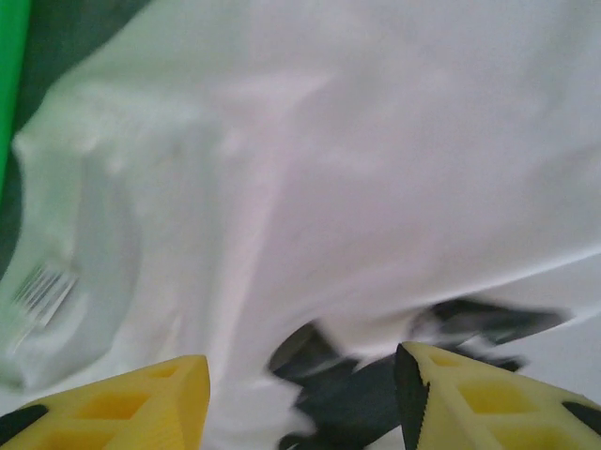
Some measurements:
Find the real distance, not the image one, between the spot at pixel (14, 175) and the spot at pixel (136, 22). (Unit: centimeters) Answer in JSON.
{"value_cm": 10.3}
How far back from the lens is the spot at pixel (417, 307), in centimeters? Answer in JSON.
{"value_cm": 18.2}
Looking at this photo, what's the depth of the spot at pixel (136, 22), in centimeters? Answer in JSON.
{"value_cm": 18.1}
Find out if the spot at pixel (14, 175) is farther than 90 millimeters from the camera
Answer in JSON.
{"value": true}
